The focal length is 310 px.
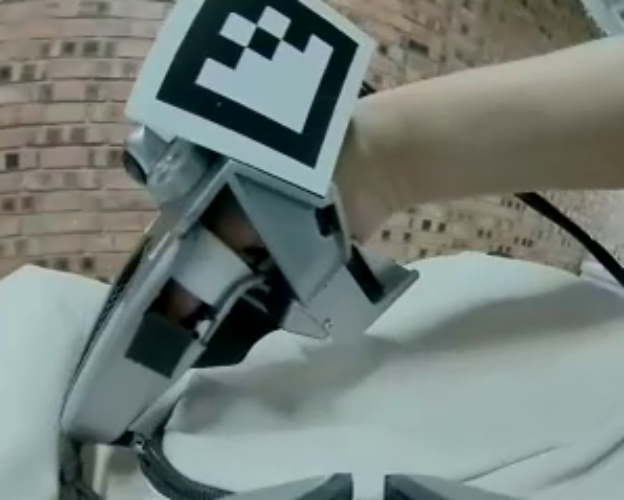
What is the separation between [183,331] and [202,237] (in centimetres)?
3.6

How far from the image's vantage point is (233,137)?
0.303 ft

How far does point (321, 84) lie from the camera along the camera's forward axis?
103 millimetres

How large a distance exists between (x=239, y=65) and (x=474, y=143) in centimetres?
10.2

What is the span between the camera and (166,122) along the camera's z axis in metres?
0.08

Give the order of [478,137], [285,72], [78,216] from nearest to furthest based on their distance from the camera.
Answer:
[285,72] < [478,137] < [78,216]

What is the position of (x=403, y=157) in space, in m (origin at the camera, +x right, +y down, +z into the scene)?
(0.041, -0.044, 0.144)

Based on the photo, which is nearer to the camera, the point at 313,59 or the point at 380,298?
the point at 313,59

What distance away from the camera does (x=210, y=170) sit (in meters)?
0.10

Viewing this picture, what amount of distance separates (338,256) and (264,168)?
4.5cm

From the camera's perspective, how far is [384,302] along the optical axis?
0.520 feet

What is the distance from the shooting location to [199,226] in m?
0.11

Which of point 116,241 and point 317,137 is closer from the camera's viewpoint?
point 317,137

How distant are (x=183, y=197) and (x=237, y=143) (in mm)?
31

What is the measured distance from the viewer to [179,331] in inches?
4.43

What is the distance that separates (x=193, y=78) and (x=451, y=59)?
1.39 m

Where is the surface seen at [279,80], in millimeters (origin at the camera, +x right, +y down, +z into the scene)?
(-11, -53, 97)

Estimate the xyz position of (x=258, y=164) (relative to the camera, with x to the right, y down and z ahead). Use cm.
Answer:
(-1.6, -2.6, 9.6)

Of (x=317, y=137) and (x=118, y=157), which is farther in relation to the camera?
(x=118, y=157)

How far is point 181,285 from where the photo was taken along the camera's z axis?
0.11 m

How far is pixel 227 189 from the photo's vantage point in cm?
9.9

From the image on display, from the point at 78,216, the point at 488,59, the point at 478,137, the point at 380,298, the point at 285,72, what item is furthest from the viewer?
the point at 488,59

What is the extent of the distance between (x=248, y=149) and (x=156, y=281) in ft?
0.17
